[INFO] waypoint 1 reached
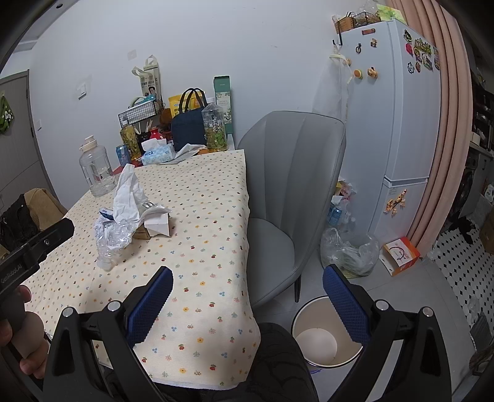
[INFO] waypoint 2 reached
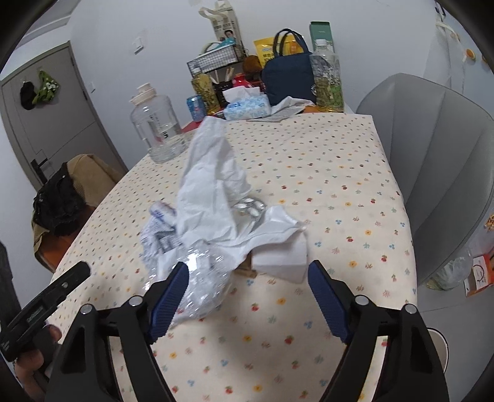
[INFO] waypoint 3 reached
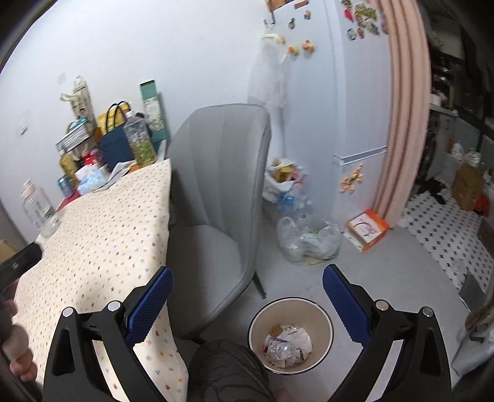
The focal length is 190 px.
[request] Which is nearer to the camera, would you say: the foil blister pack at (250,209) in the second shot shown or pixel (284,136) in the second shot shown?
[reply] The foil blister pack at (250,209) in the second shot shown sits closer.
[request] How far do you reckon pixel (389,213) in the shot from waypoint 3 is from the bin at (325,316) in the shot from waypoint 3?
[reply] About 968 mm.
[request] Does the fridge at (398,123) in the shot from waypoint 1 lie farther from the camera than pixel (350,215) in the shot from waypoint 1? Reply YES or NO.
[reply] NO
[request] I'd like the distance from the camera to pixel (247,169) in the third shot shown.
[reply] 431 mm or so.
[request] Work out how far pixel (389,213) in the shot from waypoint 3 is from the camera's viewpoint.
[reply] Around 1015 mm.
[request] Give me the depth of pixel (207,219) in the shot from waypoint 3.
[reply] Close to 773 mm.
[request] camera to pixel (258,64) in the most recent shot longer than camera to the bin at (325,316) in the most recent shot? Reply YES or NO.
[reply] YES
